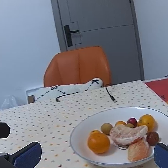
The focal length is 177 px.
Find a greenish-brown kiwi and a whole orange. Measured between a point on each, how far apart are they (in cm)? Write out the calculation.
Greenish-brown kiwi: at (106, 127), depth ~ 38.9 cm
Whole orange: at (98, 143), depth ~ 32.2 cm
Offset in the image plane ~ 2.6 cm
Depth offset = 38.9 - 32.2 = 6.7 cm
Total distance = sqrt(offset in the image plane**2 + depth offset**2) = sqrt(2.6**2 + 6.7**2) = 7.2 cm
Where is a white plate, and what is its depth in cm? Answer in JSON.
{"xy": [87, 124], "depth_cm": 40.4}
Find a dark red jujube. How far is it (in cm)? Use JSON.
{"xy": [152, 138], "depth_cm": 31.9}
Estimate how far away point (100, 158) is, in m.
0.322
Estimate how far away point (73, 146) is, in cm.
32.2
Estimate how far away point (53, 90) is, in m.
1.105
